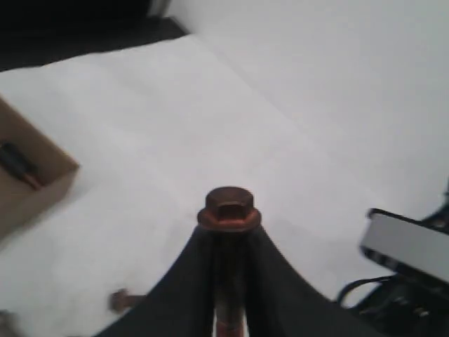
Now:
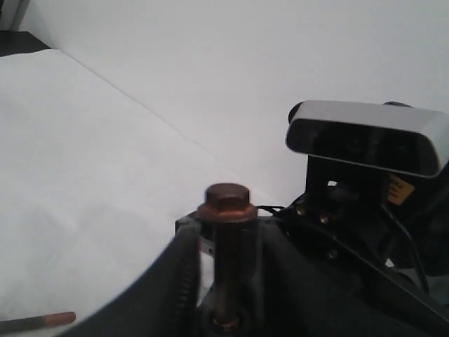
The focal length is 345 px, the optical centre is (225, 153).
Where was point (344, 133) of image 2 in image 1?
moved
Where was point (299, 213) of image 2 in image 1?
moved
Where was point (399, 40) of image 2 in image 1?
out of view
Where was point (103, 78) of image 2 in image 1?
[231, 64]
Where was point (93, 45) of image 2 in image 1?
[226, 32]
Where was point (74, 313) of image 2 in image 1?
hidden
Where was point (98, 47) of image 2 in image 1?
[230, 34]
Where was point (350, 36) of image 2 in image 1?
out of view
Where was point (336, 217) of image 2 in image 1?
moved
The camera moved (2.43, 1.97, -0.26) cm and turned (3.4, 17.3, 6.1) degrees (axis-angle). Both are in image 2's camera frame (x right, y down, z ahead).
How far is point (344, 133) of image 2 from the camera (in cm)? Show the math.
Match in image 1: it moved, so can't triangulate
Estimated depth ≈ 16.1 cm
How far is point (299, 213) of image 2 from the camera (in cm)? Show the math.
Match in image 1: it moved, so can't triangulate
Estimated depth ≈ 18.3 cm
